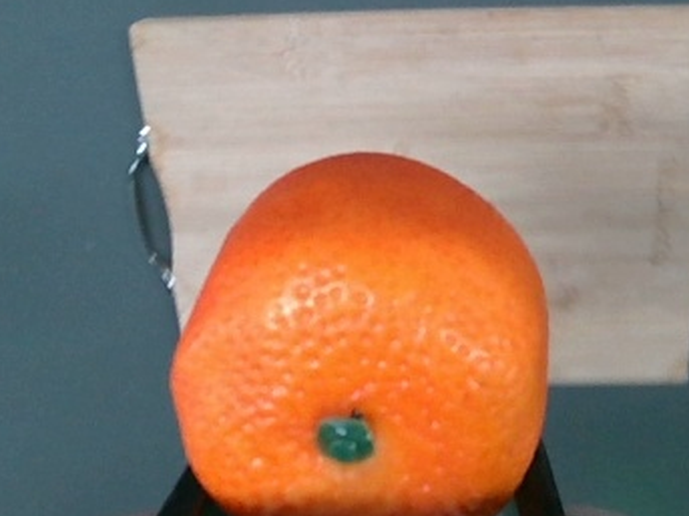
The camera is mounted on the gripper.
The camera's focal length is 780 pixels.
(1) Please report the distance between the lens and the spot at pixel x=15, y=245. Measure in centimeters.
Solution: Roughly 52.7 cm.
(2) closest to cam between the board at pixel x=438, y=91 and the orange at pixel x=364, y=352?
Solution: Going with the orange.
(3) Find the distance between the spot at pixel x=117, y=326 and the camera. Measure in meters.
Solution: I'd estimate 0.544 m.
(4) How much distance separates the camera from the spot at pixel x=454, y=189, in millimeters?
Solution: Close to 145 mm.
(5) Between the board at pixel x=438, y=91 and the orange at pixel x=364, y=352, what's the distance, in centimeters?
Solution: Just about 33.4 cm.
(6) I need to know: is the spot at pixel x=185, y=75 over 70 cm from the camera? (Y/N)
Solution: N.
